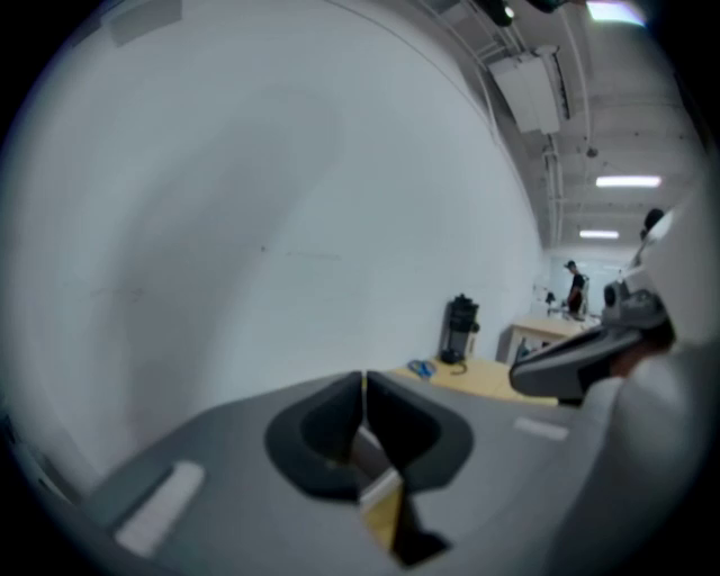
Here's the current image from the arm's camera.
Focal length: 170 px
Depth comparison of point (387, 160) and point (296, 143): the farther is point (387, 160).
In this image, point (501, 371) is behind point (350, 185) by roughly 82 millimetres.
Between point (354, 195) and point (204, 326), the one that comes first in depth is point (204, 326).
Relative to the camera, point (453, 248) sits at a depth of 496 millimetres.
